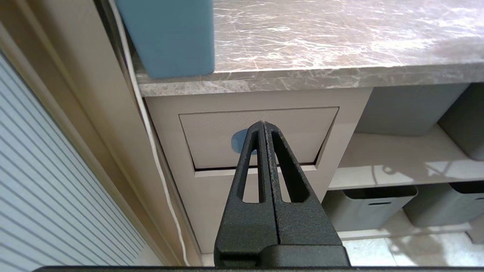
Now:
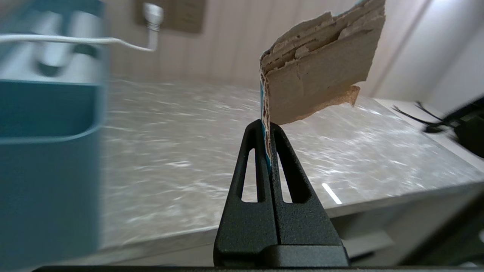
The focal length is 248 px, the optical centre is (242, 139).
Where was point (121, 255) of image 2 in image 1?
[231, 84]
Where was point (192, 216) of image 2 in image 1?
[291, 59]
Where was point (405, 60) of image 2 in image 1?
out of view
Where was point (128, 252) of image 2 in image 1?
[236, 83]
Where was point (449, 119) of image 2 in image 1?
out of view
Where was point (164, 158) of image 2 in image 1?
[264, 25]
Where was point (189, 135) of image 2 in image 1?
[288, 11]
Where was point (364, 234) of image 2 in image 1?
out of view
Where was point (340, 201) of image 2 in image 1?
[475, 58]
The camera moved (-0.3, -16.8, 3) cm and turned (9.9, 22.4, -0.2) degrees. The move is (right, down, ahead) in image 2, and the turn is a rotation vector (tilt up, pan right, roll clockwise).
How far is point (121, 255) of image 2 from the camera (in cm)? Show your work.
Match in image 1: (231, 84)
Lens distortion: small
Corrected for the turn = (231, 84) rotated by (-9.9, -22.4, 0.2) degrees = (128, 125)
Shift in y = 125 - 255 = -130 px
Pixels from centre = 125 - 139 = -14 px
Depth = (focal length × move down - pixels from centre × move ahead) / shift = (248 × (-16.8) - (-14) × 3) / (-130) = (-4166.4 - (-42)) / (-130) = -4124.4 / (-130) = 31.7 cm
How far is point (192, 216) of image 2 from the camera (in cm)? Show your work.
Match in image 1: (291, 59)
Lens distortion: small
Corrected for the turn = (291, 59) rotated by (-9.9, -22.4, 0.2) degrees = (193, 105)
Shift in y = 105 - 216 = -111 px
Pixels from centre = 105 - 139 = -34 px
Depth = (focal length × move down - pixels from centre × move ahead) / shift = (248 × (-16.8) - (-34) × 3) / (-111) = (-4166.4 - (-102)) / (-111) = -4064.4 / (-111) = 36.6 cm
